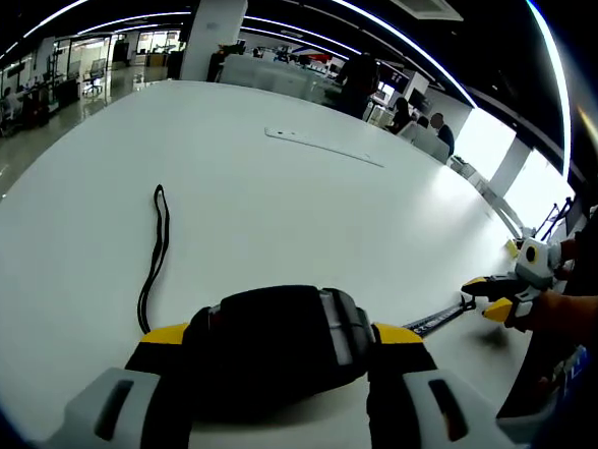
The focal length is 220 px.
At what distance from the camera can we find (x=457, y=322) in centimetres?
19.8

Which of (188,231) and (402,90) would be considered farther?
(402,90)

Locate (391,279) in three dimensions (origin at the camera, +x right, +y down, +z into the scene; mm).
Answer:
(101, 59, 214)

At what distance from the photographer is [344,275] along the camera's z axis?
0.647ft

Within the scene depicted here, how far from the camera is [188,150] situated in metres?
0.268

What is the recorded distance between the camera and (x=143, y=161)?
219mm

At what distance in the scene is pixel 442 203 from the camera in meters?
0.503

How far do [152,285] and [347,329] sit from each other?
0.448 feet

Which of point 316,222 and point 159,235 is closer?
point 159,235

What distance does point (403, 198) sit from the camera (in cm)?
39.7

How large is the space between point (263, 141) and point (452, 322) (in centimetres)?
40.9

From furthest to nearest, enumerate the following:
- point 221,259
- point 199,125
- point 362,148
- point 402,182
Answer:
point 362,148 → point 402,182 → point 199,125 → point 221,259

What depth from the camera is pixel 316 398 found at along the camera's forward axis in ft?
0.354

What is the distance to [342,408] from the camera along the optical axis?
0.105 meters

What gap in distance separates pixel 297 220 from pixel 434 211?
1.218ft

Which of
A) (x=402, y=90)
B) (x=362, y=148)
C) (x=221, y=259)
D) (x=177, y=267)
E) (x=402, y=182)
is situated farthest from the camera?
(x=402, y=90)

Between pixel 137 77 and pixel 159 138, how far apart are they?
5021 millimetres

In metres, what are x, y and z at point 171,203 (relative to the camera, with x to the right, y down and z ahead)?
(-0.128, -0.022, 0.188)

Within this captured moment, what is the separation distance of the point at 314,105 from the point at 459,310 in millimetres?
927

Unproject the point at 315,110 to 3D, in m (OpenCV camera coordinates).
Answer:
(0.070, -0.451, 0.761)

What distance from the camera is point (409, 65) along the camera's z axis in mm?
4498

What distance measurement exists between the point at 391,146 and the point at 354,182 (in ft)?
1.762

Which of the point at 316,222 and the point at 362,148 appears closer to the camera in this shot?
the point at 316,222
